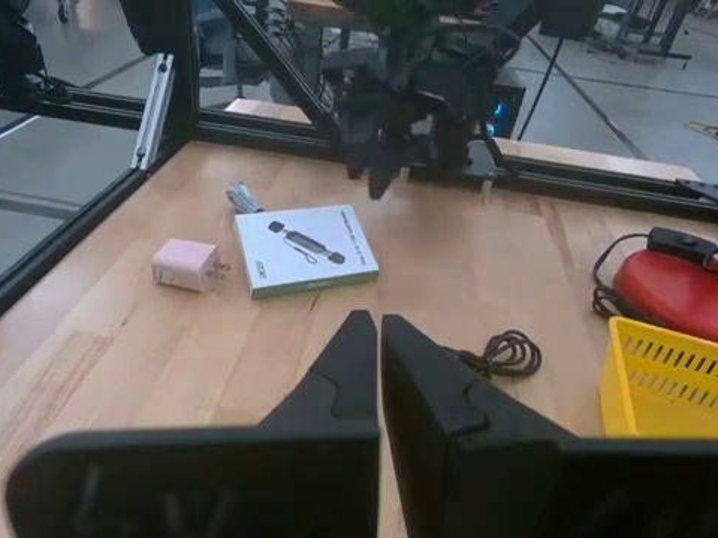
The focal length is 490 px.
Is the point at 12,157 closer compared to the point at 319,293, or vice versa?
the point at 319,293

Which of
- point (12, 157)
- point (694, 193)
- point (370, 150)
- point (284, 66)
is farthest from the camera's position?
point (12, 157)

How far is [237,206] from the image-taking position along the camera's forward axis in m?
0.51

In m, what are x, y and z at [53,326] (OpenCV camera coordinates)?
(-0.230, 0.043, 0.356)

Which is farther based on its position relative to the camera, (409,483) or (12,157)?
(12,157)

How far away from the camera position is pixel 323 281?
16.77 inches

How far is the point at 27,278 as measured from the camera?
38.8 cm

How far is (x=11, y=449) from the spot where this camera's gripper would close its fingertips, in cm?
28.2

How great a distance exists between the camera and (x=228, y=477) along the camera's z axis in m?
0.04

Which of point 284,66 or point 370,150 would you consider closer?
point 370,150

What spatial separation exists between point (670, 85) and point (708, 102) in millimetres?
428

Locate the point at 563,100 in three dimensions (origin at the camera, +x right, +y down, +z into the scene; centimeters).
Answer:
(165.6, -136.8, 399.3)

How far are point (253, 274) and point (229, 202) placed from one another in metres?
0.16

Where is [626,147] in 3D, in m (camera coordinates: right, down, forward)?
(1.770, -0.810, 3.275)

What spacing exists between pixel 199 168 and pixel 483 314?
1.259 ft

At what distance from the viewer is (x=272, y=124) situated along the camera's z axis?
2.216ft

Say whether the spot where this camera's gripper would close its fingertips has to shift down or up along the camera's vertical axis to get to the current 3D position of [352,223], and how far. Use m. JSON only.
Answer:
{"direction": "up", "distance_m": 0.063}

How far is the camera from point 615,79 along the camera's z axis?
4532 millimetres

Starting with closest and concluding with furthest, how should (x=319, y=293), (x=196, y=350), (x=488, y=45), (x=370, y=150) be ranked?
(x=196, y=350)
(x=319, y=293)
(x=370, y=150)
(x=488, y=45)

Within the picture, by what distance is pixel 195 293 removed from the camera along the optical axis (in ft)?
1.33

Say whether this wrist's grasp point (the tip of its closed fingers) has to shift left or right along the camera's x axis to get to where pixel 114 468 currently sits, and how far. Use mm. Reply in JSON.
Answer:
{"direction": "left", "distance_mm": 24}

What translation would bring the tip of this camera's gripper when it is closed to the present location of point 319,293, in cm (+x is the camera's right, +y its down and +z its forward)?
(-4.2, 0.3, 31.8)

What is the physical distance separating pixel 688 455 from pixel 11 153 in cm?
296.5

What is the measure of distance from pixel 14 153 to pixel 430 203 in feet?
8.45

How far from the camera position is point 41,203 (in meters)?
2.01

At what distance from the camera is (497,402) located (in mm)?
67
